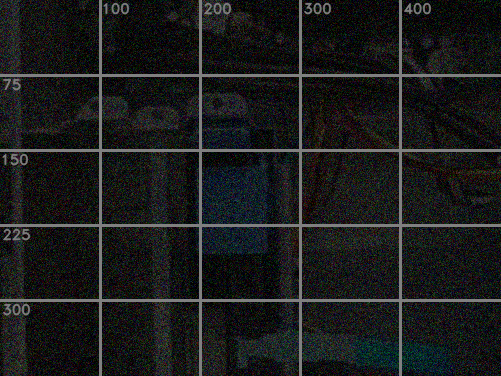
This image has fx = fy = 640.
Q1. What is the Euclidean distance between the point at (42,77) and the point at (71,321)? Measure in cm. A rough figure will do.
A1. approximately 12 cm

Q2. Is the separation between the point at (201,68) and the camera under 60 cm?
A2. yes

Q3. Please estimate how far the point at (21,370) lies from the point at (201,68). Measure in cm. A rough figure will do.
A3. approximately 13 cm

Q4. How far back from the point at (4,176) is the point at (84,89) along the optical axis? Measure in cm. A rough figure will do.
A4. approximately 14 cm

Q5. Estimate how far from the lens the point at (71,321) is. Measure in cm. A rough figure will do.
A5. approximately 32 cm

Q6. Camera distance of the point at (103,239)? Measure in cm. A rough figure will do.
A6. approximately 34 cm

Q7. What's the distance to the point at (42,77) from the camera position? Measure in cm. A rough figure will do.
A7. approximately 28 cm

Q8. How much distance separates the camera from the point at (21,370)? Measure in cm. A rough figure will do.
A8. approximately 18 cm

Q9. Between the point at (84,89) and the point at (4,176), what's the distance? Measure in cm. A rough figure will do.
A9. approximately 15 cm

